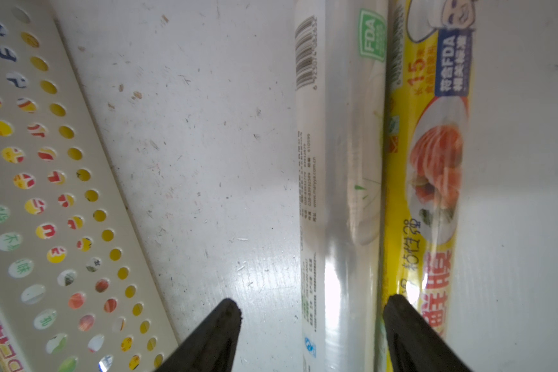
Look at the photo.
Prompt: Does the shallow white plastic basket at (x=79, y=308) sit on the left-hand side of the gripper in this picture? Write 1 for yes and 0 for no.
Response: 1

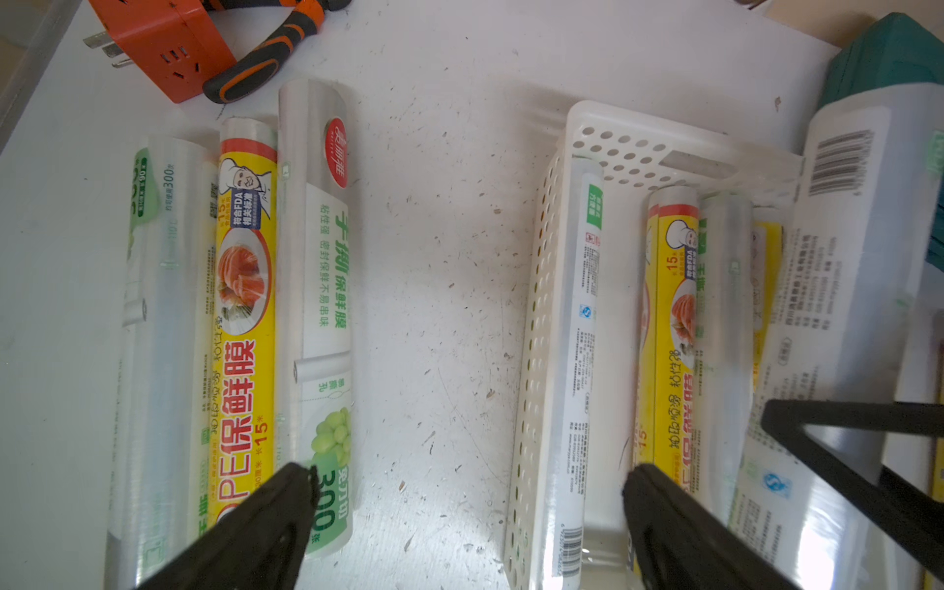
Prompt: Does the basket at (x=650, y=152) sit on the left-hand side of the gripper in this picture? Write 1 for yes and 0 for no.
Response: 0

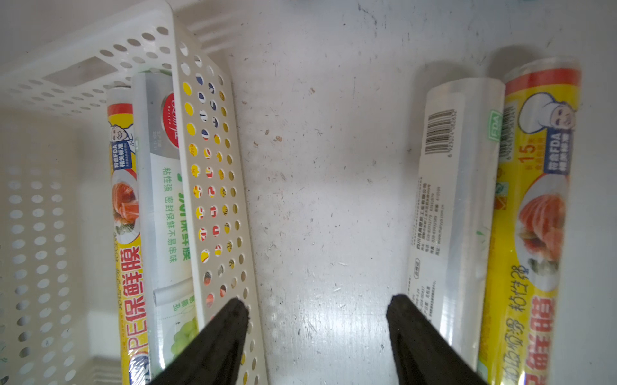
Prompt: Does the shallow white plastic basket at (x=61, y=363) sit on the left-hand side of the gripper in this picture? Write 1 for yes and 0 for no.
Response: 1

